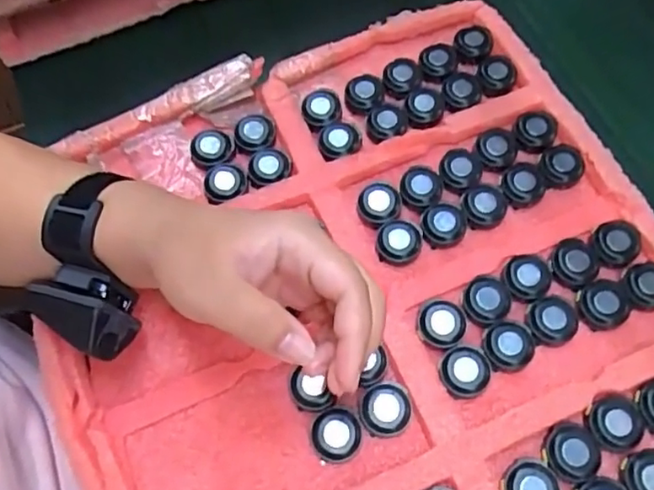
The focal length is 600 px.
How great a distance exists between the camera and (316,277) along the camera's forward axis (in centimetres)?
26.5

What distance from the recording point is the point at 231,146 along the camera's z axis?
0.426 m

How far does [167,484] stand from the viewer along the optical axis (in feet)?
1.099

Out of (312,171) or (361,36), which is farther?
(361,36)

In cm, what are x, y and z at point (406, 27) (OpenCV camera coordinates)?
(6.2, -17.1, 46.8)

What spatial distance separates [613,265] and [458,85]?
0.167 meters

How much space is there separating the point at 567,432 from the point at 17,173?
34.6 cm

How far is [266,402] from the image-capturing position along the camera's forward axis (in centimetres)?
35.4

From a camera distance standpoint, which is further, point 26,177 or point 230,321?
point 26,177

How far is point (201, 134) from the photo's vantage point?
1.388ft

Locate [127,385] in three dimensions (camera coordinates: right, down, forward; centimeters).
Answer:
(-12.0, 8.4, 35.7)

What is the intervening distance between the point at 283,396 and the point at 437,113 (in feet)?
0.745

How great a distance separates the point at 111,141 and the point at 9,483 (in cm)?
23.0

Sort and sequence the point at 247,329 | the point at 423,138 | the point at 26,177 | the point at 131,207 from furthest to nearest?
1. the point at 423,138
2. the point at 26,177
3. the point at 131,207
4. the point at 247,329

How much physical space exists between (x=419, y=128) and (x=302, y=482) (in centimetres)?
24.8

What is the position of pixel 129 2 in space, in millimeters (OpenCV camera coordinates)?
(-166, -204, 499)

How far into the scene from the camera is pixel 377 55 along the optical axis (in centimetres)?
47.4

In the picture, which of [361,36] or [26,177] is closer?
[26,177]

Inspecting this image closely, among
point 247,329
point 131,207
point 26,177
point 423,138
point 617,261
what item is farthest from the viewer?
point 423,138

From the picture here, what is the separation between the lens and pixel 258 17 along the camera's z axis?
540mm

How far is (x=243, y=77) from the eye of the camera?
434mm

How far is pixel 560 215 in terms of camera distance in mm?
398

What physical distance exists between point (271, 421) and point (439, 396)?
9.9cm
